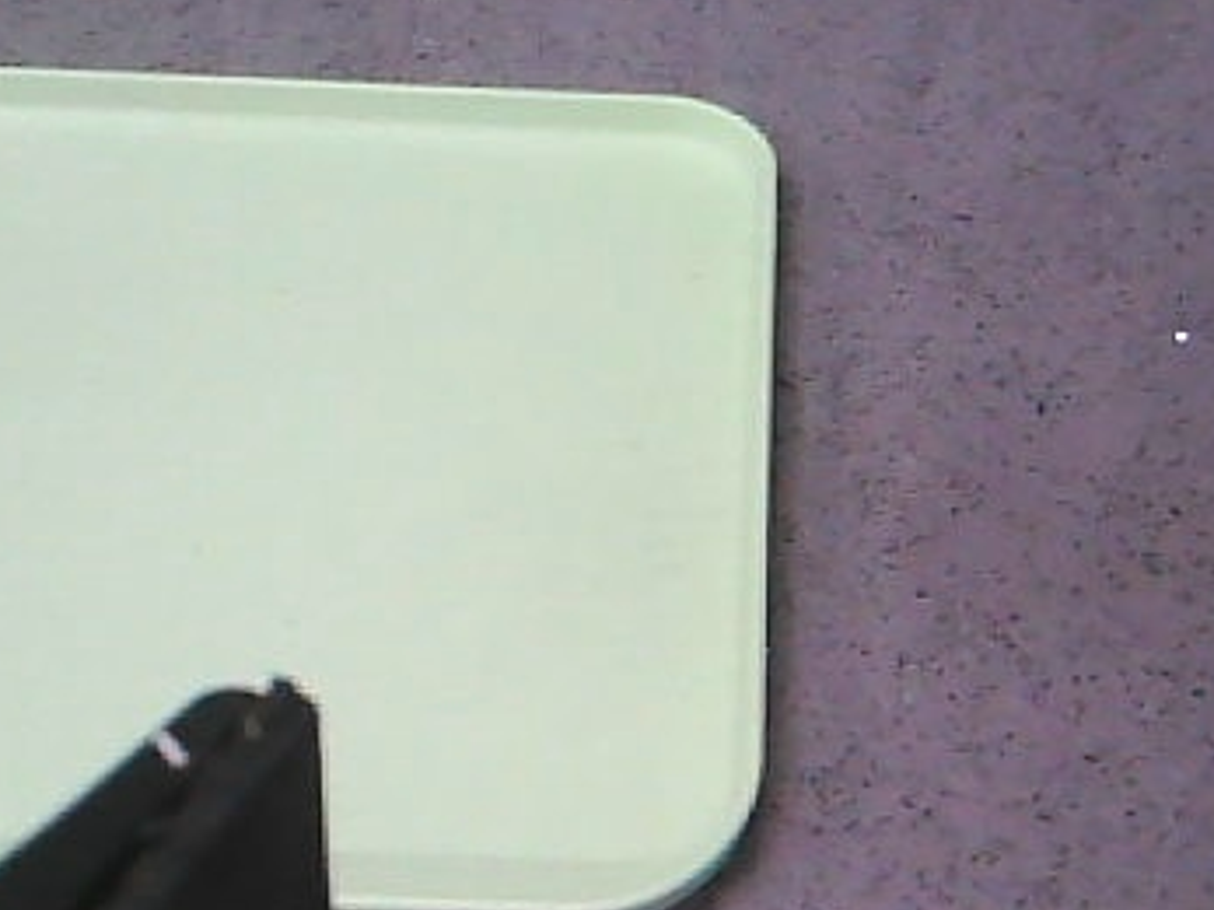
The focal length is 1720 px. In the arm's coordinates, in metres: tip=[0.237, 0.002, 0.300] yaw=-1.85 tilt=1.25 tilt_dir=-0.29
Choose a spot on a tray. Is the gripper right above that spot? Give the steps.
Tray: at (68, 400)
Where the gripper would land: below the picture
Error right in the picture: about -0.167 m
Error up in the picture: about 0.244 m
Picture right, in the arm's axes = (cos(yaw), sin(yaw)) = (cos(-1.85), sin(-1.85)) = (-0.276, -0.961)
Picture up, in the arm's axes = (-sin(yaw), cos(yaw)) = (0.961, -0.276)
Move = error right * picture right + error up * picture up = -0.167 * (-0.276, -0.961) + 0.244 * (0.961, -0.276) = (0.281, 0.093) m
Target = tip + move = (0.237, 0.002) + (0.281, 0.093) = (0.518, 0.095) m
Distance to move = sqrt(0.281^2 + 0.093^2) = 0.296 m
Lined up (within 0.02 m)? 0.296 >= 0.02, so no
